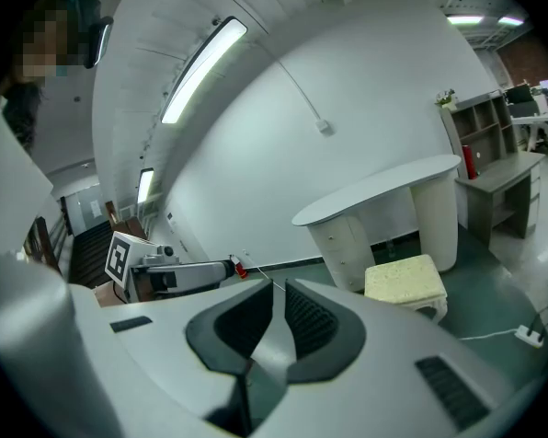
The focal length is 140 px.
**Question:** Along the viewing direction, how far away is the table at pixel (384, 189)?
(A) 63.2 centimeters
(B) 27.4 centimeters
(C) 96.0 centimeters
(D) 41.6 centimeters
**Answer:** (A)

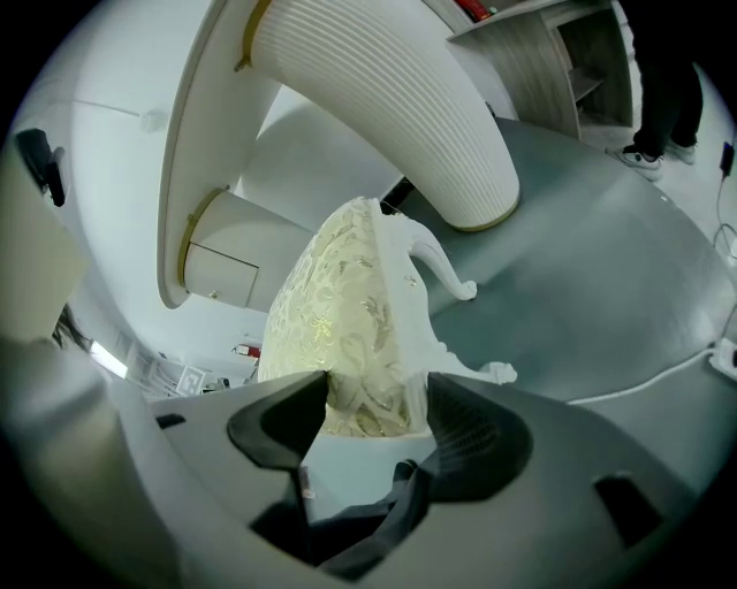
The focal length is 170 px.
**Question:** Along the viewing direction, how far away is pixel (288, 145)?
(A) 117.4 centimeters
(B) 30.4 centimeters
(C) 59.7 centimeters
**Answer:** (C)

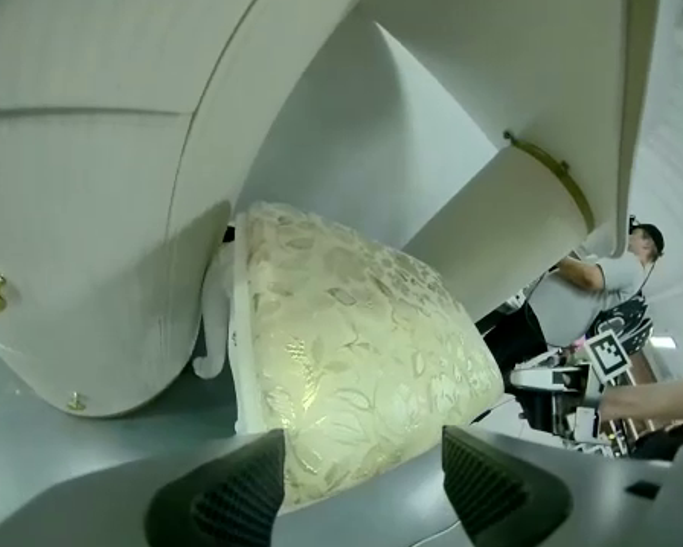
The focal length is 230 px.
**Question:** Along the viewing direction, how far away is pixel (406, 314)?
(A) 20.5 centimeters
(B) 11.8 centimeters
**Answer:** (A)

